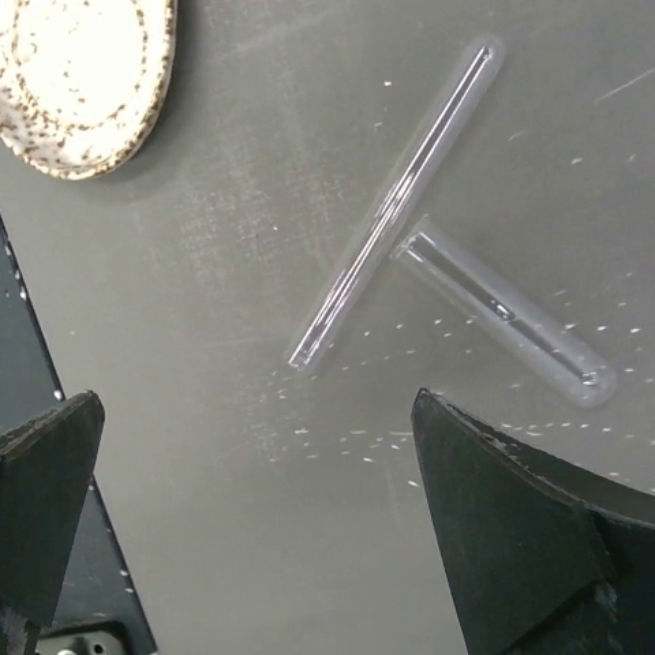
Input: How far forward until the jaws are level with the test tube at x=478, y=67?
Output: 13 centimetres
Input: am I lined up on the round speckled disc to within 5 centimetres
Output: nope
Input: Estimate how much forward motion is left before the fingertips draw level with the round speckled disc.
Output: 16 centimetres
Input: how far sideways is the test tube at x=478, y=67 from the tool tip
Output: 8 centimetres right
